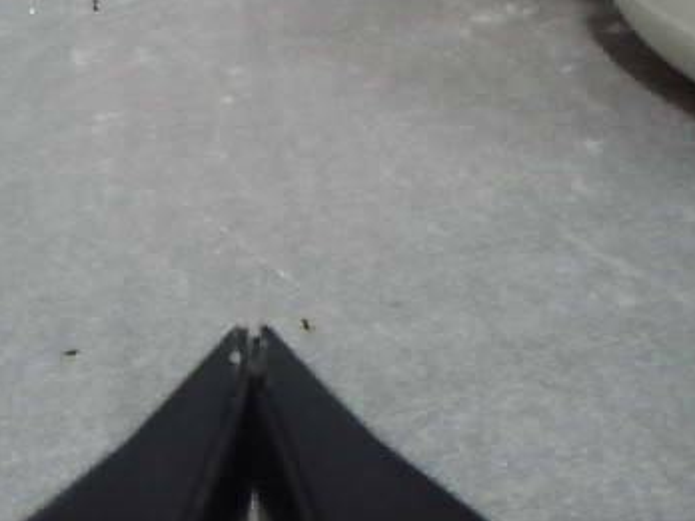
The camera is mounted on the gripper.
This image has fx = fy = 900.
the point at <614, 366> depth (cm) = 26.5
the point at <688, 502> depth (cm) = 23.4
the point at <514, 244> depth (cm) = 30.4
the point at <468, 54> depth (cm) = 39.4
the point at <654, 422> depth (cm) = 25.2
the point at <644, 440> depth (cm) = 24.8
